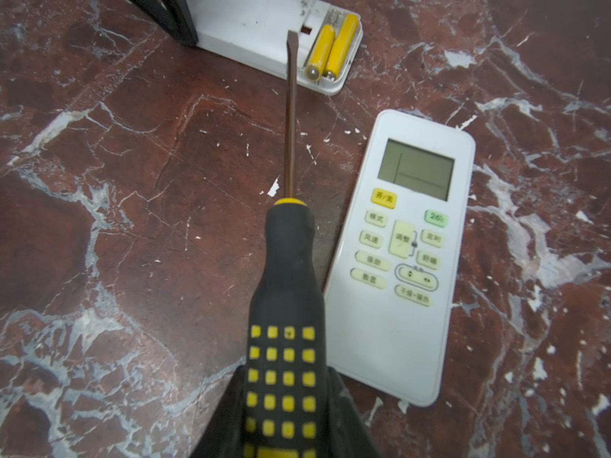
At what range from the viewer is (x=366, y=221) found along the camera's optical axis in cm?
13.2

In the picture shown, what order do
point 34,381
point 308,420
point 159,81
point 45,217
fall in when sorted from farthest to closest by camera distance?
1. point 159,81
2. point 45,217
3. point 34,381
4. point 308,420

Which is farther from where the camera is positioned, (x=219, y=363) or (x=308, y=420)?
(x=219, y=363)

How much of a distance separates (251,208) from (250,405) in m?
0.097

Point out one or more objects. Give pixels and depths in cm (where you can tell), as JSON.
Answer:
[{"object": "grey display", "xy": [417, 170], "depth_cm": 14.3}, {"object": "flat-blade screwdriver", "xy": [288, 278]}]

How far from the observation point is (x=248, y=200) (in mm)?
145

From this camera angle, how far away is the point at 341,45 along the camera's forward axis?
0.164m

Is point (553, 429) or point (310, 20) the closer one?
point (553, 429)

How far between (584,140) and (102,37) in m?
0.324

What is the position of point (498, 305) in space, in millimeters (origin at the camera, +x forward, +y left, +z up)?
(142, -98, -37)

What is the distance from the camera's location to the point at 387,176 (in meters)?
0.141

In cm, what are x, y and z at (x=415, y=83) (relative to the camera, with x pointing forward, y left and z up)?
(18.1, -7.2, 9.1)

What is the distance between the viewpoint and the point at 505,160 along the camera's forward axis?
0.554 feet

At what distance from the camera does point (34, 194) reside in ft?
0.437

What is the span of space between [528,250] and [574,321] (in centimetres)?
3.7

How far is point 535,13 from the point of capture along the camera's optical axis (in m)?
0.210

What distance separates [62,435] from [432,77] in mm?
276

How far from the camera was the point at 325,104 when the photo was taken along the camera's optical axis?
0.169 m
